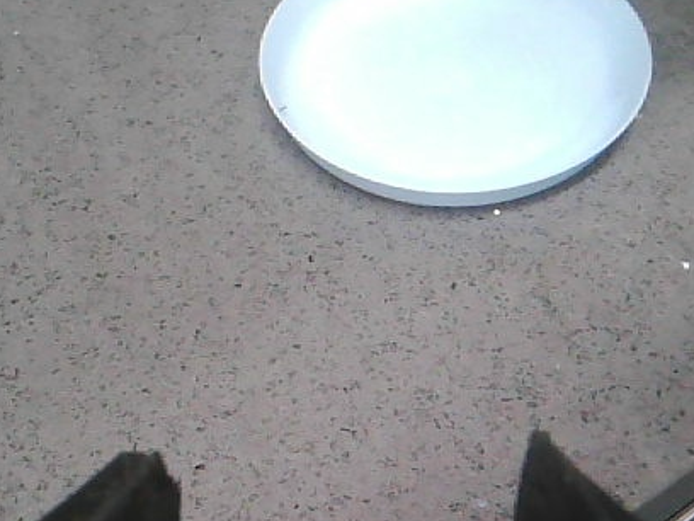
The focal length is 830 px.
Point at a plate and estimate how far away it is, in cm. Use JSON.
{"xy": [439, 79], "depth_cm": 40.8}
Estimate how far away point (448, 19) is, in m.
0.43
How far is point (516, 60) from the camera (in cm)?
41.4
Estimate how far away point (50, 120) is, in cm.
41.1
